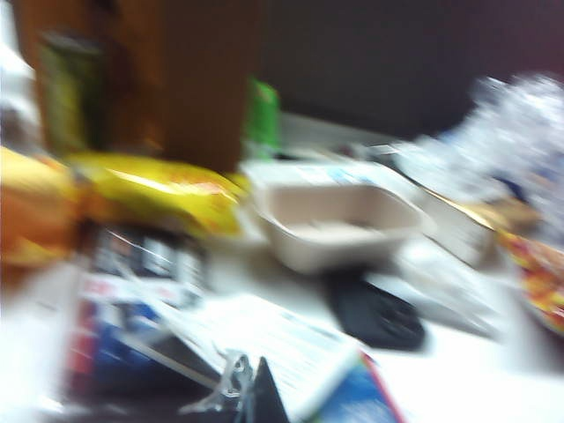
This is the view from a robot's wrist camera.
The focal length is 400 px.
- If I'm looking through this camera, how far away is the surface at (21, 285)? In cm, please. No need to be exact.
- 31 cm
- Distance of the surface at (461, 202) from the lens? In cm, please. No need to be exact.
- 50 cm
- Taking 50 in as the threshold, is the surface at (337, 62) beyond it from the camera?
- no
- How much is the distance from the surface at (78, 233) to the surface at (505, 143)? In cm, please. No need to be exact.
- 49 cm
